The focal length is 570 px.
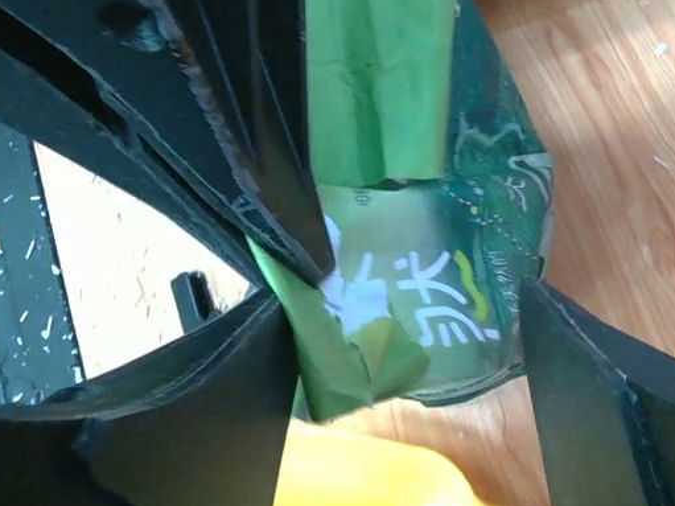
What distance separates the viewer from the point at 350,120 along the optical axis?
0.17 m

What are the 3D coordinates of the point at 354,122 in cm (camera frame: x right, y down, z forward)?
(0.6, -4.1, 17.5)

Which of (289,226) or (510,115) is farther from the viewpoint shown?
(510,115)

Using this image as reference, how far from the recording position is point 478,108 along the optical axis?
0.656ft

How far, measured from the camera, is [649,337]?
0.26 meters

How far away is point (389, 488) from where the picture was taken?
287mm

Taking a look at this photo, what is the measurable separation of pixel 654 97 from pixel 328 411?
24.4 centimetres

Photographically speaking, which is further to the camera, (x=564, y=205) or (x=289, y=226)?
(x=564, y=205)

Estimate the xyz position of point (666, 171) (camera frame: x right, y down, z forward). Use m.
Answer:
(0.166, -0.041, 0.264)

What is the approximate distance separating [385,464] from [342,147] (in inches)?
6.99

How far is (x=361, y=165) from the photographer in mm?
176

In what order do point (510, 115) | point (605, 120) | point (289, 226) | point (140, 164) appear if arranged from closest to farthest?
point (140, 164) < point (289, 226) < point (510, 115) < point (605, 120)

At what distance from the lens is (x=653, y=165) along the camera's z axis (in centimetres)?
26.7

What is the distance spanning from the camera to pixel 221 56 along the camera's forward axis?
10.7cm

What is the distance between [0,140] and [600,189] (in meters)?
0.42

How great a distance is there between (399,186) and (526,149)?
7.1 cm

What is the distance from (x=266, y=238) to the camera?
0.13 meters

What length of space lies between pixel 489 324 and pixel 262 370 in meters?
0.08

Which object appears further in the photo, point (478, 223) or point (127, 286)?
point (127, 286)

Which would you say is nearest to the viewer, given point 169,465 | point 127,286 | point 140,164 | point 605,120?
point 169,465

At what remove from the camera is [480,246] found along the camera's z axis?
176 mm

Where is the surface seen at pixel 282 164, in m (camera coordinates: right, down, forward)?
(-0.012, -0.020, 0.130)

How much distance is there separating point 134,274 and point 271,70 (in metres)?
0.29
